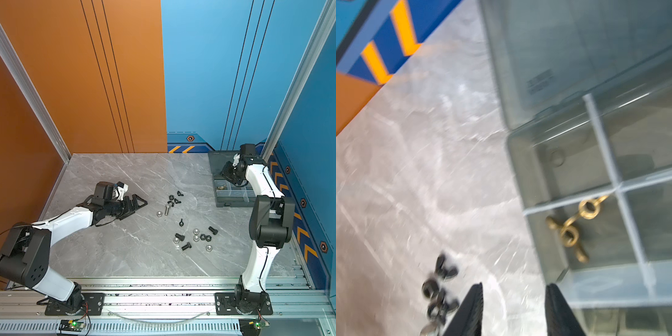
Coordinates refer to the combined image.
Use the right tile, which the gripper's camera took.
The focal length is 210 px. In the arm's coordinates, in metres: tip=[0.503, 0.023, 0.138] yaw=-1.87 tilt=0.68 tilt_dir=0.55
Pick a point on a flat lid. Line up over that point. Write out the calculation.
Flat lid: pixel (544, 47)
Where the gripper would land: (574, 231)
Gap right in the picture ≈ -0.034 m
Gap up in the picture ≈ 0.171 m
Picture right, in the arm's axes = (cos(yaw), sin(yaw)) = (cos(-1.87), sin(-1.87)) = (-0.295, -0.956)
Picture up, in the arm's axes = (-sin(yaw), cos(yaw)) = (0.956, -0.295)
Move = gap right × picture right + gap up × picture up = -0.034 × (-0.295, -0.956) + 0.171 × (0.956, -0.295) = (0.174, -0.018) m
Target = tip + move = (0.503, 0.023) + (0.174, -0.018) = (0.677, 0.005) m
Length of the move = √(0.174² + (-0.018)²) = 0.175 m
Already lined up (within 0.02 m)? 0.175 ≥ 0.02, so no
